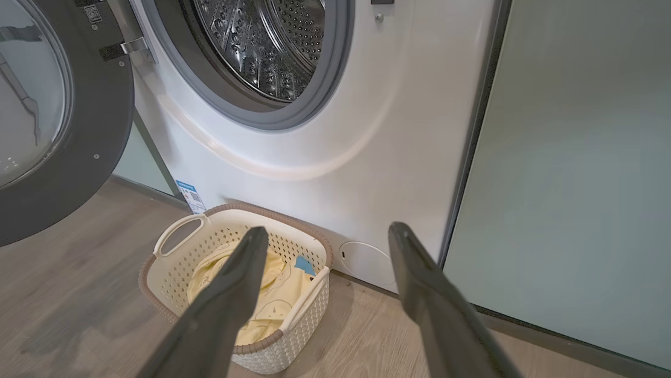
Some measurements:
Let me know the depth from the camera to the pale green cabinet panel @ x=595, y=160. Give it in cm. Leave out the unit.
25.0
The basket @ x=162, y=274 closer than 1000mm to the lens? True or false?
True
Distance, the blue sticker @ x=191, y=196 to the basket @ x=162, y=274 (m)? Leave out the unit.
0.245
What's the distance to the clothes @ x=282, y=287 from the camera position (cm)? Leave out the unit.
48.9
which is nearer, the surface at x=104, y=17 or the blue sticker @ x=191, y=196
surface at x=104, y=17
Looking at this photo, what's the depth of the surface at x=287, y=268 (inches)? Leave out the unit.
21.3
